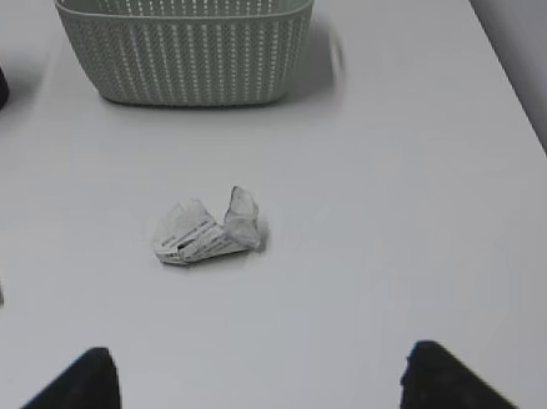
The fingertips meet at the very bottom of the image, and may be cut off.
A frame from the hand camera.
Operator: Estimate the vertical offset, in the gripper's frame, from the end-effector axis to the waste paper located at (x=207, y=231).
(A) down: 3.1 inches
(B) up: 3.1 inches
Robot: A
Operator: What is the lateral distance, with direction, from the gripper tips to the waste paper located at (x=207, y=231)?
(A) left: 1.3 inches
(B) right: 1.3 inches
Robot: A
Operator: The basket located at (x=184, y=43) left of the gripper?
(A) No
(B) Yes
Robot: B
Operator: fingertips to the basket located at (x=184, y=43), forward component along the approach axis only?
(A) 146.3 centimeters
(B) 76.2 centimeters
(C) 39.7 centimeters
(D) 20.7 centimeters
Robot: C
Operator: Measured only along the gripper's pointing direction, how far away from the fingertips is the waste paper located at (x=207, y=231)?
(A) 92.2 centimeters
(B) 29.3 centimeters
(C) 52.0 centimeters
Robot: B
